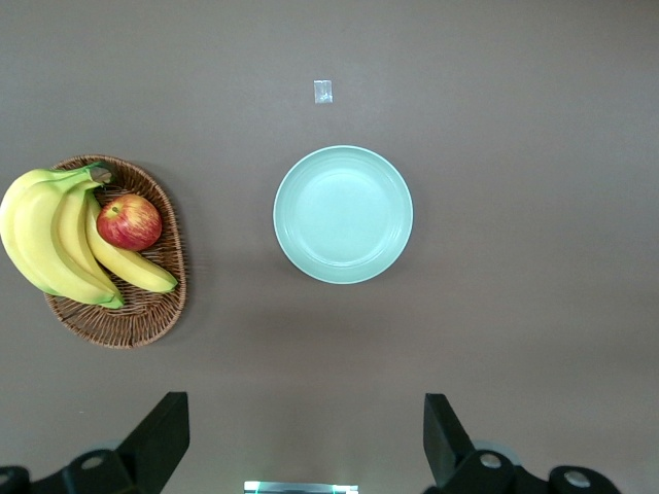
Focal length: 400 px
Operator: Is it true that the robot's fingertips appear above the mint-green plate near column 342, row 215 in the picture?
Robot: No.
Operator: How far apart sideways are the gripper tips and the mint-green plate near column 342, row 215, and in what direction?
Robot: Measured left/right from the fingertips, the mint-green plate sits 0.9 inches right.
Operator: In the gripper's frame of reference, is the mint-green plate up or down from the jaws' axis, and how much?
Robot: In the end effector frame, the vertical misalignment between the approach axis and the mint-green plate is 3.0 inches up.
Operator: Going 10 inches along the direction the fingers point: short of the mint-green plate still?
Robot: yes
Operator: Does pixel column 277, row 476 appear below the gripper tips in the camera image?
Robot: Yes.
